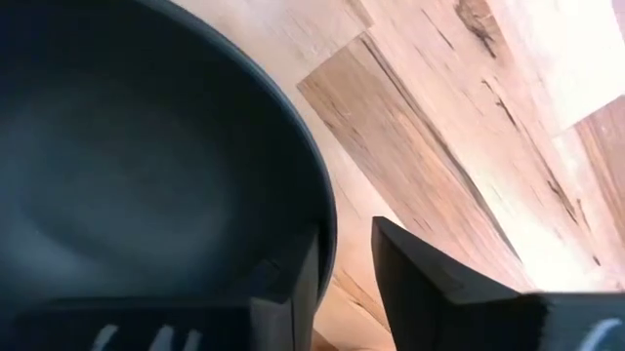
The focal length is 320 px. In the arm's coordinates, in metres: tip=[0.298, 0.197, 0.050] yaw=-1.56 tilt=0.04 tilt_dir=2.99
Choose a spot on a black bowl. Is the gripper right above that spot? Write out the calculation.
Black bowl: at (163, 175)
Spot straight below the gripper: (339, 164)
Gap right in the image ≈ -0.082 m
Gap up in the image ≈ 0.004 m
Image right, in the arm's axes = (cos(yaw), sin(yaw)) = (cos(-1.56), sin(-1.56)) = (0.011, -1.000)
Image up, in the arm's axes = (-sin(yaw), cos(yaw)) = (1.000, 0.011)
Move = gap right × image right + gap up × image up = -0.082 × (0.011, -1.000) + 0.004 × (1.000, 0.011) = (0.003, 0.082) m
New position = tip + move = (0.298, 0.197) + (0.003, 0.082) = (0.301, 0.279) m
Length of the move = √(0.003² + 0.082²) = 0.082 m
Lined up (within 0.02 m)? 0.082 ≥ 0.02, so no
